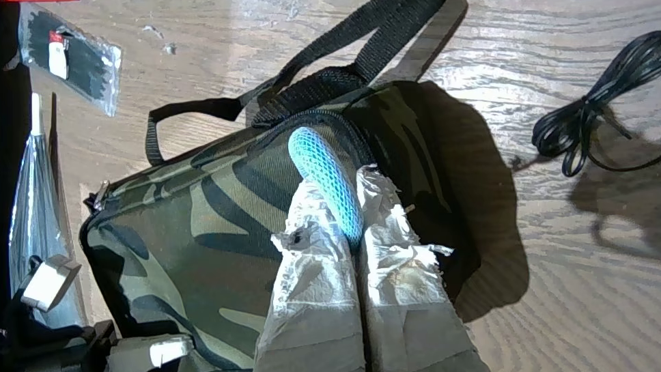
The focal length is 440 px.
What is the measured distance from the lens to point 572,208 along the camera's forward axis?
380 mm

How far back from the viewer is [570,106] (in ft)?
1.212

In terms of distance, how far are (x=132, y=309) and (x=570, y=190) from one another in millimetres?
416

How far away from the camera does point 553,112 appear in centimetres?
37.5

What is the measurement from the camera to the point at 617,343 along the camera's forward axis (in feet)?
1.236

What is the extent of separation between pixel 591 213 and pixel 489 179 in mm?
86

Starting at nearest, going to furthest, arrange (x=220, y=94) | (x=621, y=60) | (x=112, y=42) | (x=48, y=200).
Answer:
(x=621, y=60), (x=220, y=94), (x=112, y=42), (x=48, y=200)

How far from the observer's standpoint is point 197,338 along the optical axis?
38.4 cm

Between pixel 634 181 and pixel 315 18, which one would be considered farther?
pixel 315 18

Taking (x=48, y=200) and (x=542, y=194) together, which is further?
(x=48, y=200)

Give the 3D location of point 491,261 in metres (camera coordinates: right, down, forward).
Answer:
(0.152, 0.072, 0.419)

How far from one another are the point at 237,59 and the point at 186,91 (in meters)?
0.096

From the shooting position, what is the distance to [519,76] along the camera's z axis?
386 mm

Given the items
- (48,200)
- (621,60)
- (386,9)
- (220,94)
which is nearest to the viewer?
(621,60)

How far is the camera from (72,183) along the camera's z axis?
730mm

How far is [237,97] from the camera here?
1.759 ft

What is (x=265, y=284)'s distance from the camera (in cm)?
31.4

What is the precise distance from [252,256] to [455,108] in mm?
235

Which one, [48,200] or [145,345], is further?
[48,200]

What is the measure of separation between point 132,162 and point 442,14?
48.3 centimetres

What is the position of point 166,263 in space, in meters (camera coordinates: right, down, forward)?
(-0.139, 0.065, 0.358)

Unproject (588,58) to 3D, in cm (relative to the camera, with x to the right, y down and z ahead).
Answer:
(20.5, -10.2, 36.2)

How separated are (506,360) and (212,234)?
1.016ft
